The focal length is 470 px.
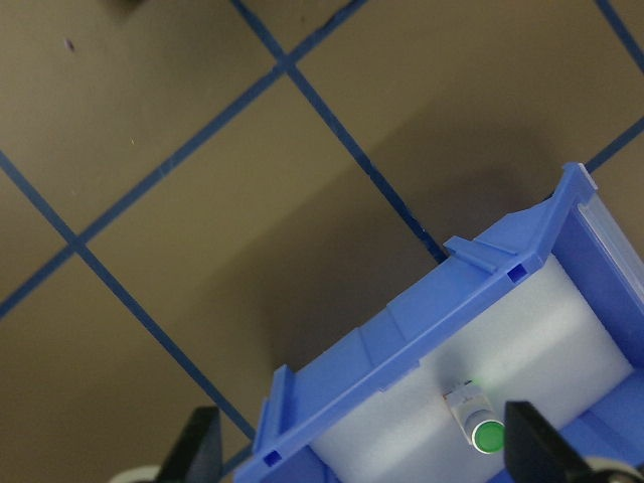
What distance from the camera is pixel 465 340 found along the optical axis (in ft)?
1.335

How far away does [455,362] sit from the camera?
1.342 ft

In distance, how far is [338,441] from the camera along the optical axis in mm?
415

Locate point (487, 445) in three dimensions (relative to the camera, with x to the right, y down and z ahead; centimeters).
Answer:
(12.9, 16.4, 37.1)

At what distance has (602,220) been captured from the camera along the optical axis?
332 mm

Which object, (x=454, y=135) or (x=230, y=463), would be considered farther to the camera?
(x=230, y=463)

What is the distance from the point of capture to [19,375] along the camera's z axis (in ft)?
1.385

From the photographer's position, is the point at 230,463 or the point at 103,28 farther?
the point at 230,463

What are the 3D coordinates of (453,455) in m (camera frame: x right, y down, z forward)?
(0.115, 0.193, 0.419)

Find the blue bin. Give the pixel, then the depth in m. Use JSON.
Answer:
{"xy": [423, 342], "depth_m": 0.266}

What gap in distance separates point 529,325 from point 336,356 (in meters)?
0.172

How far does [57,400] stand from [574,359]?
0.467 meters

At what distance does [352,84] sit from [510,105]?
13.7 cm

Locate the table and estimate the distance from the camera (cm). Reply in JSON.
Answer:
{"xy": [201, 252], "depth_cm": 41.1}

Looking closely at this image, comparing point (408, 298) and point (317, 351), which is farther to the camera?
point (317, 351)

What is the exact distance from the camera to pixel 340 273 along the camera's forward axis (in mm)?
415

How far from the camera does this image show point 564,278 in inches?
15.74

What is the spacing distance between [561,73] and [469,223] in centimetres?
14.8

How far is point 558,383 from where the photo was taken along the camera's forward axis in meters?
0.413
